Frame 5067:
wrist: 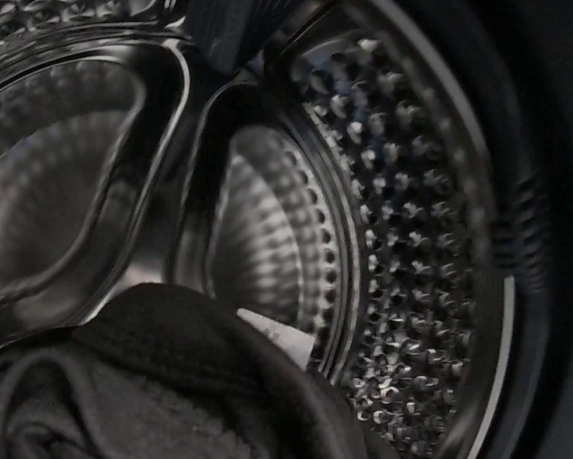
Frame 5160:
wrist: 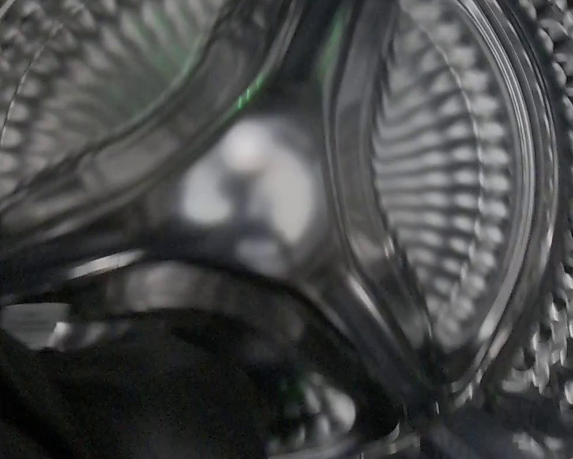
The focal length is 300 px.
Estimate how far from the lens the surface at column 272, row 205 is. 168 millimeters
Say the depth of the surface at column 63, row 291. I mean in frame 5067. 200 millimeters
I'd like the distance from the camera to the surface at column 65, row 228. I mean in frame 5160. 154 millimeters
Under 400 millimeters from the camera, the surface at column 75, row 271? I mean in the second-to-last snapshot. yes
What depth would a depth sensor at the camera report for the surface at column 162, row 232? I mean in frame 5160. 164 millimeters
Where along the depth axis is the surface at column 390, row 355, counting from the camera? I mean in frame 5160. 214 millimeters
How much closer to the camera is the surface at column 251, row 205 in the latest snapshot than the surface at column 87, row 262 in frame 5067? 44 millimeters
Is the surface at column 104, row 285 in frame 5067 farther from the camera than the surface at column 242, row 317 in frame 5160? yes
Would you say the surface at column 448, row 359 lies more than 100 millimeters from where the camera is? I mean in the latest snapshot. yes
